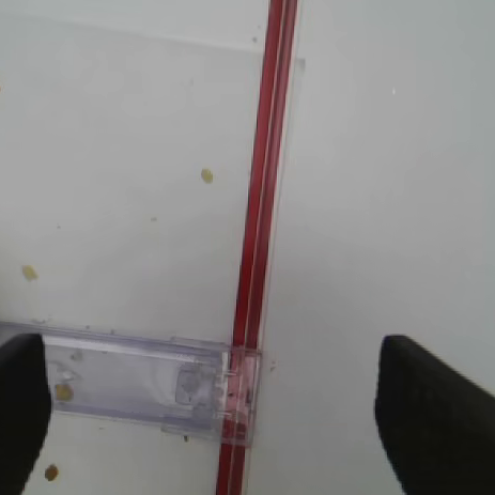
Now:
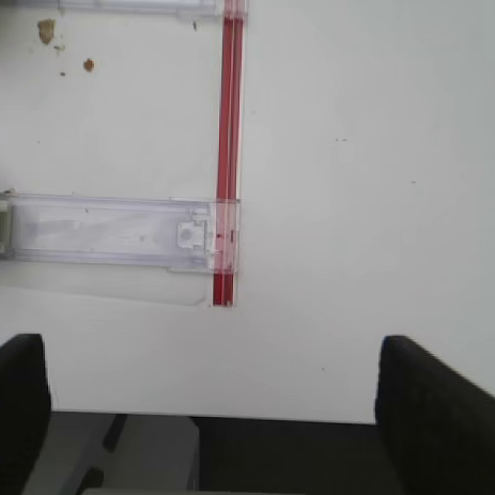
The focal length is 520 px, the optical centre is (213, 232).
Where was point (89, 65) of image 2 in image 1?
[50, 477]
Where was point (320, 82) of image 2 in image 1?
out of view
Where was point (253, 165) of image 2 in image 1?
out of view
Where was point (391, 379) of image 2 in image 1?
on the gripper
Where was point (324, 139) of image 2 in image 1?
out of view
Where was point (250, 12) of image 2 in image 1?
[257, 428]
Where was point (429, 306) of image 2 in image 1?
out of view
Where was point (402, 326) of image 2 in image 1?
out of view
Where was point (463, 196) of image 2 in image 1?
out of view
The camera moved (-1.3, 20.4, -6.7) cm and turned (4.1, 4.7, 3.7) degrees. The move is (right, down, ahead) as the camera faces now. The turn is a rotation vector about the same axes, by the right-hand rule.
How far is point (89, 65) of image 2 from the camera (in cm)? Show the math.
In image 1: (50, 477)
Lens distortion: small
Without the rotation = (50, 477) rotated by (-4.1, -4.7, -3.7) degrees = (13, 545)
Disparity in y = 545 - 65 = 480 px
Pixels from centre = 545 - 232 = 313 px
Depth = (focal length * move down - pixels from centre * move ahead) / disparity = (520 * 20.4 - 313 * (-6.7)) / 480 = (10608 - (-2097.1)) / 480 = 12705.1 / 480 = 26.5 cm
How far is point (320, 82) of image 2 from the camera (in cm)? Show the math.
In image 1: out of view, so can't triangulate
Estimated depth ≈ 27.0 cm
